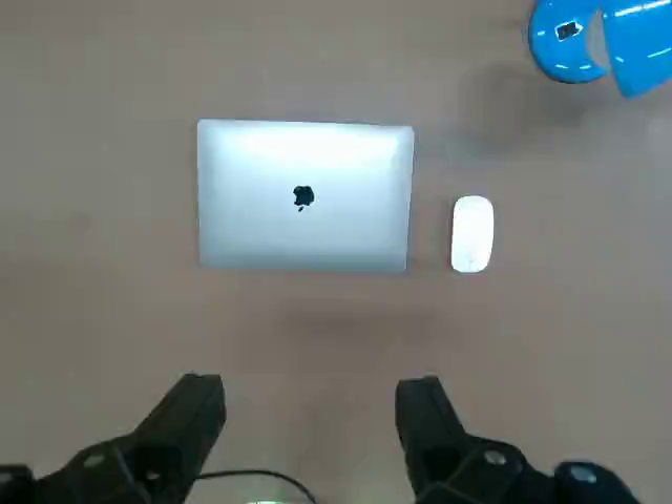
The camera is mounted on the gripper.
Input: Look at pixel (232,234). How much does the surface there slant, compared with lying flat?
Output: 3°.
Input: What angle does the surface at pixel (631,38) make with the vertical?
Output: 77°.
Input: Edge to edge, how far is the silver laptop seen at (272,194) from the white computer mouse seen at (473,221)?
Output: 6.2 centimeters.
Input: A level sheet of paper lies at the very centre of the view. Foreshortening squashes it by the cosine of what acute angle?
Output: 10°.
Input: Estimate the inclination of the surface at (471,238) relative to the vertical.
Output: 89°.
